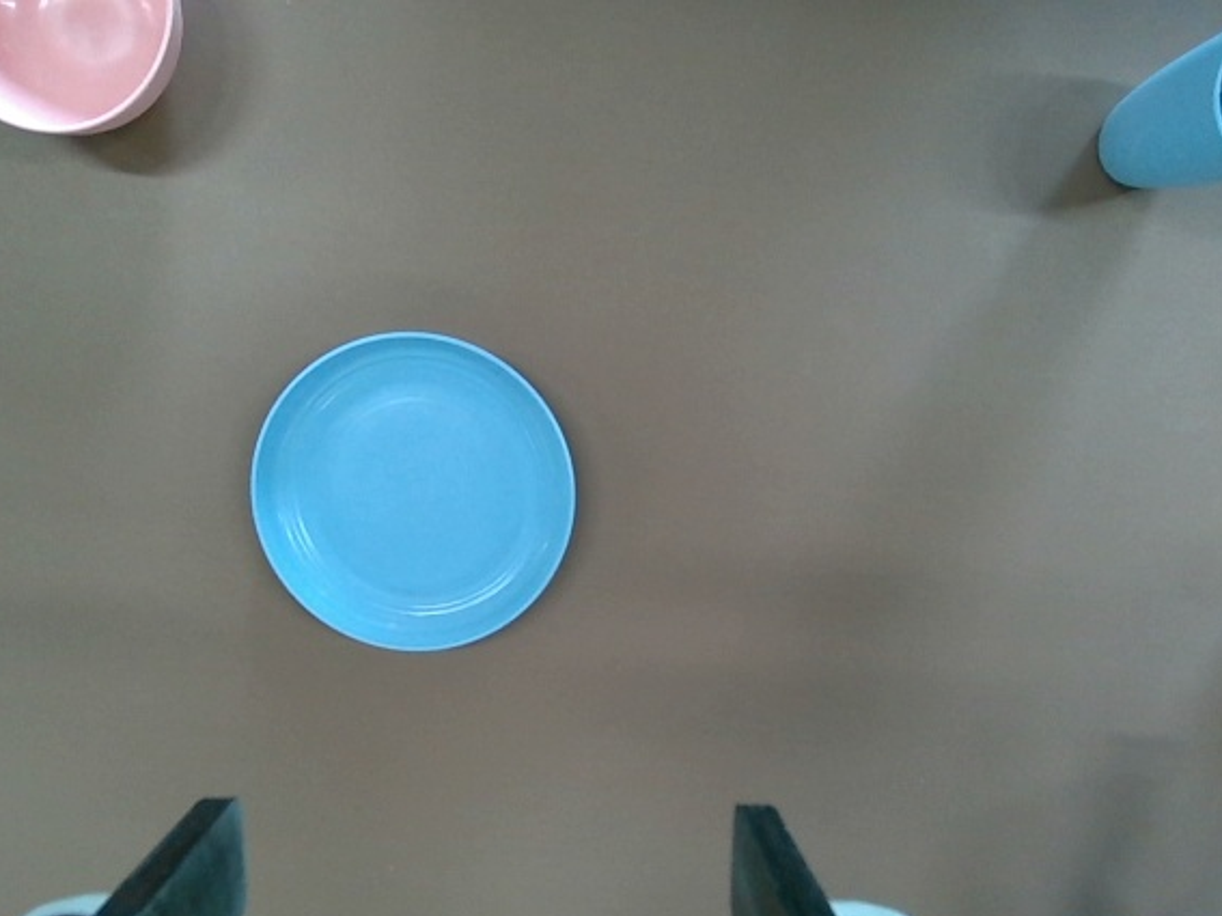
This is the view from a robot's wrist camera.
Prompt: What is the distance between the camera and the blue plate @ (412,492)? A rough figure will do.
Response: ~53 cm.

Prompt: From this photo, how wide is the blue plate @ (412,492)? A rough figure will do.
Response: ~20 cm.

